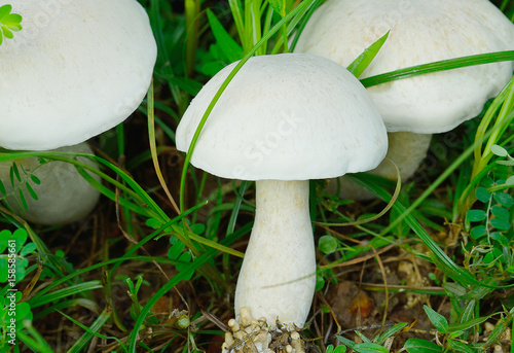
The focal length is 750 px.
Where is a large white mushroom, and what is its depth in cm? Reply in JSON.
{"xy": [283, 161], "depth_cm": 23.4}
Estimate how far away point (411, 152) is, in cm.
32.4
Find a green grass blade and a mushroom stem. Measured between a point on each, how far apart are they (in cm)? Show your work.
Green grass blade: at (423, 237), depth ≈ 27.5 cm
Mushroom stem: at (279, 255), depth ≈ 27.2 cm
Gap in the image plane ≈ 5.3 cm
Depth gap = 27.5 − 27.2 = 0.3 cm
Straight-line distance = √(gap in the image plane² + depth gap²) = √(5.3² + 0.3²) = 5.3 cm
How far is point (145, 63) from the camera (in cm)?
27.6
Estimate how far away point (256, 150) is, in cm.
23.6
